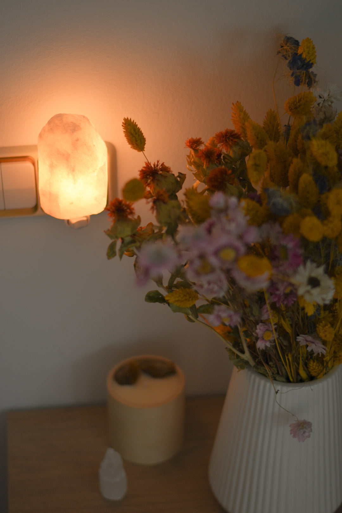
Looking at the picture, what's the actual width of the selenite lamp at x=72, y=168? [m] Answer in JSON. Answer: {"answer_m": 0.063}
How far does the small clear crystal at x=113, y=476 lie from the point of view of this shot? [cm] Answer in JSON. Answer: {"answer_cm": 60.9}
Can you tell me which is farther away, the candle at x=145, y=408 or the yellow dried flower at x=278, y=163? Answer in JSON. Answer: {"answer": "candle"}
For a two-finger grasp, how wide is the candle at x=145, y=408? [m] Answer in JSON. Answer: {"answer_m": 0.079}
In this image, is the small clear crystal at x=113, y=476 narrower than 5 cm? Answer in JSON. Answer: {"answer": true}
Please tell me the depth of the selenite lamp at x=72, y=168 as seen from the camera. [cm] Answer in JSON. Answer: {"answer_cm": 57.2}
